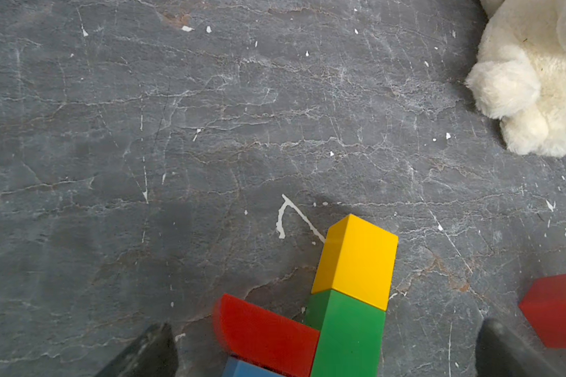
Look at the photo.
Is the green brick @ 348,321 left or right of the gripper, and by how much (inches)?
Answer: Right 0.4 inches
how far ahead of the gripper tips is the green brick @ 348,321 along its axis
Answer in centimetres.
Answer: 5.2 centimetres
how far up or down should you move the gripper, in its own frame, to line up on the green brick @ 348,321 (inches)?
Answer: Down 2.2 inches
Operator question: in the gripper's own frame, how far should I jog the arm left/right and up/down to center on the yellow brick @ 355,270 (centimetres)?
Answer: Right 1.5 centimetres, then down 4.4 centimetres
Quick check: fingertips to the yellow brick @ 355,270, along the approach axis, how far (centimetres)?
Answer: 7.1 centimetres
